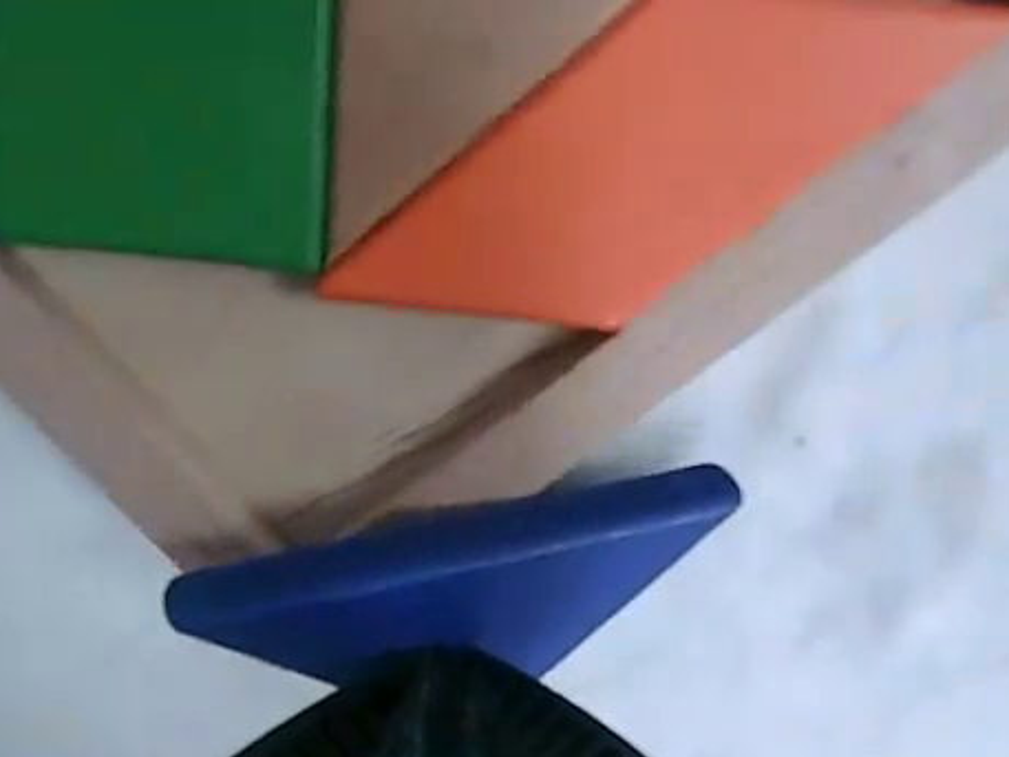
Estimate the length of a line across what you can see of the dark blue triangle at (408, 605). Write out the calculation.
Actual size ≈ 5.8 cm
Opposite edges: (206, 640), (678, 560)
Apparent size = sqrt((678 - 206)^2 + (640 - 560)^2) = 479 px
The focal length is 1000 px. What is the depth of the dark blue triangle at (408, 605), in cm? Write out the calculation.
Distance from the camera = focal length * actual size / apparent size = 1000 * 5.8 / 479 = 12.1 cm
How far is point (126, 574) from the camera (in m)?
0.138
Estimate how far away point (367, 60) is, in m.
0.111
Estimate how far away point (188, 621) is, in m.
0.118
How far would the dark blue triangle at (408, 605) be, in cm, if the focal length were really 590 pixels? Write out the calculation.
Distance from the camera = focal length * actual size / apparent size = 590 * 5.8 / 479 = 7.1 cm
